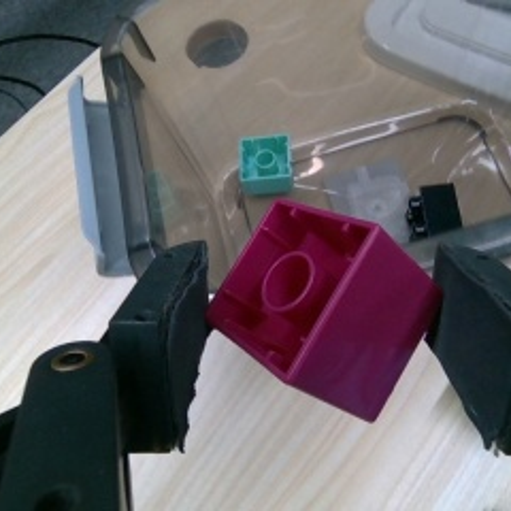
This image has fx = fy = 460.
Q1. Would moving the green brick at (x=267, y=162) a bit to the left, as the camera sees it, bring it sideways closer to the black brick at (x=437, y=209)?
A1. no

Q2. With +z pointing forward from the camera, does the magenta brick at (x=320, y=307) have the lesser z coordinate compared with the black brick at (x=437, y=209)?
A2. yes

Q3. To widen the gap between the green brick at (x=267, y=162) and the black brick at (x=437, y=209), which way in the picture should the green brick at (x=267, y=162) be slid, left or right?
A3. left

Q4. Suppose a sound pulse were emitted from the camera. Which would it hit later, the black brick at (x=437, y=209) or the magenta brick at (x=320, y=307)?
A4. the black brick

